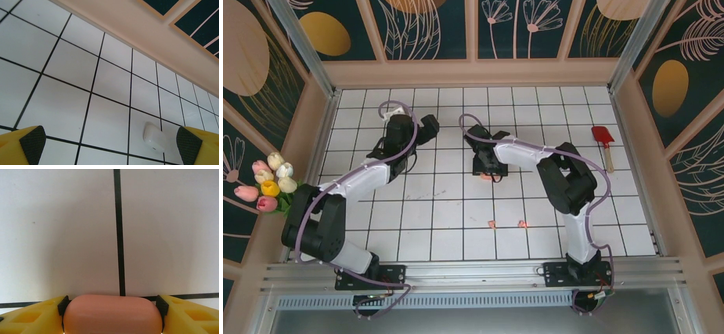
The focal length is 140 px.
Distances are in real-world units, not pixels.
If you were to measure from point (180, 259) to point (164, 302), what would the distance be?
3.1 centimetres

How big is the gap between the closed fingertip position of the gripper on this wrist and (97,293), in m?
0.013

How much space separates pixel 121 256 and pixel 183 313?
4.7 cm

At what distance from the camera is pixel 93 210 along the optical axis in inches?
3.34

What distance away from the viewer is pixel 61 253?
0.091m

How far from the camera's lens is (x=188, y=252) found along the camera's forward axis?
8.9 centimetres

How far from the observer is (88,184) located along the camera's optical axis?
8.2 centimetres

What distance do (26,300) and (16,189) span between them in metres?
0.076

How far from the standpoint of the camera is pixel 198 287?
0.094 metres

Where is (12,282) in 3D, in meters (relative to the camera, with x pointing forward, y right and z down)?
(0.095, -0.069, 0.021)

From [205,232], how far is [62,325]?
108 millimetres

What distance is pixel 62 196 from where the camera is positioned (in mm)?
83

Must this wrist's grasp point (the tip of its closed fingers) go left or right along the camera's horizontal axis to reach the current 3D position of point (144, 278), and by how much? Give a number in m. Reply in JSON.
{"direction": "right", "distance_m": 0.022}

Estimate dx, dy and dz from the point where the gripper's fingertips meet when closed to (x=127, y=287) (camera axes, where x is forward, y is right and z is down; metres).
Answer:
(0.002, 0.010, -0.011)

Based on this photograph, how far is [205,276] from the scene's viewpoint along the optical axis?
0.092 m

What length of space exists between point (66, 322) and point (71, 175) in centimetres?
8.6

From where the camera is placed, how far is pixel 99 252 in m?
0.090

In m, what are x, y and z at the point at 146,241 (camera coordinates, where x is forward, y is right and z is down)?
(0.088, 0.024, -0.008)

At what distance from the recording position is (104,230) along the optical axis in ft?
0.286

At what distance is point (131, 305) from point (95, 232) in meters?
0.050

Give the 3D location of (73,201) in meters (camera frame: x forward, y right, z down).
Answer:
(0.084, -0.022, -0.032)
